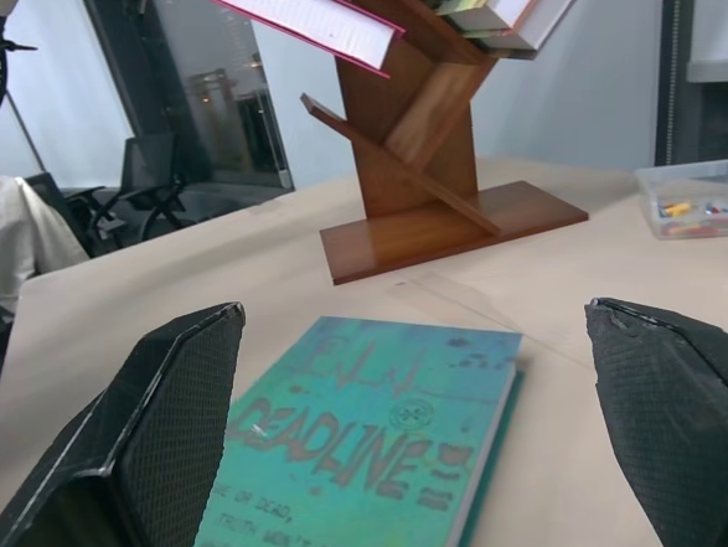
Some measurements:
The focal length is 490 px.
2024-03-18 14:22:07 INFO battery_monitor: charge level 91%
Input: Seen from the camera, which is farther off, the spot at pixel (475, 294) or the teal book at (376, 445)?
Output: spot at pixel (475, 294)
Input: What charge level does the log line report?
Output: 91%
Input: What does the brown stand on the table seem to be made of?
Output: Polished wood
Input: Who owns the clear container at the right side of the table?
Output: The photo can't tell us that
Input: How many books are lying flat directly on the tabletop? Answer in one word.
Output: One
